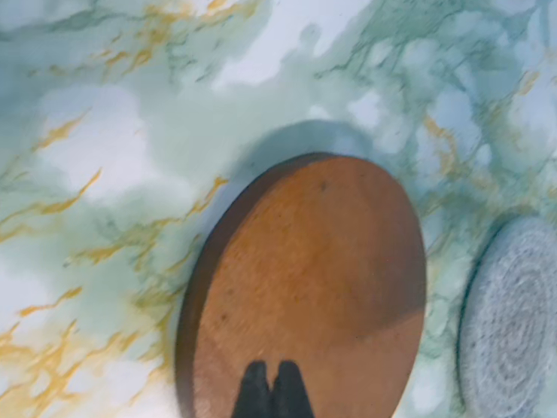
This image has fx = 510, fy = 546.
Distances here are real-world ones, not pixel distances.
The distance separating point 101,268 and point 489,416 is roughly 22.2cm.
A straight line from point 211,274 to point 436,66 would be 13.5cm long.
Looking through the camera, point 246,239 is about 15.5cm away.
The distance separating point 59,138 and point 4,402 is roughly 6.0cm.
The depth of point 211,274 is 15.1cm.
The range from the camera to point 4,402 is 13.1cm.
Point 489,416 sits 28.1cm from the camera.
